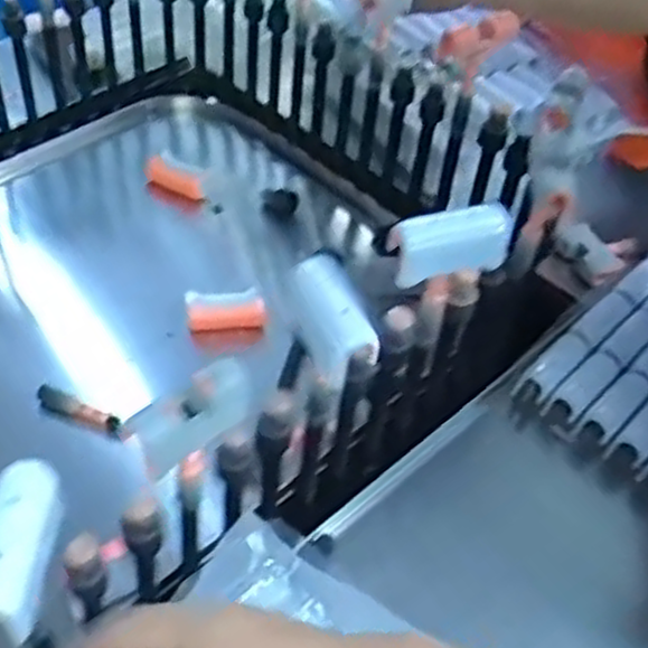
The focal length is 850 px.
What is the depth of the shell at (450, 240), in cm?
56.5
